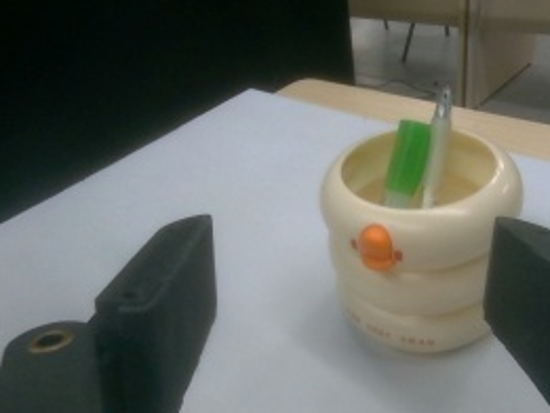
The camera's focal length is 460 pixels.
Q: What's the z-distance of the cup seen at [422, 243] from the camera (cm)? Digits only.
A: 19.9
Q: Is the gap between the camera and the spot at pixel [184, 327] smaller than 16 cm? Answer yes or no.
A: Yes
Q: The spot at pixel [72, 190]: more than 30 cm from the lens or not? Answer yes or no.
A: Yes
Q: If I'm looking through this camera, how far away is the spot at pixel [150, 64] (cm)? Digits only.
A: 64.7
Q: Which is the closer of the two, the spot at pixel [300, 268] or the spot at pixel [186, 256]?
A: spot at pixel [186, 256]
Q: Where along the depth axis is the spot at pixel [180, 296], counting from the camera (cm)? Digits only.
A: 7.7
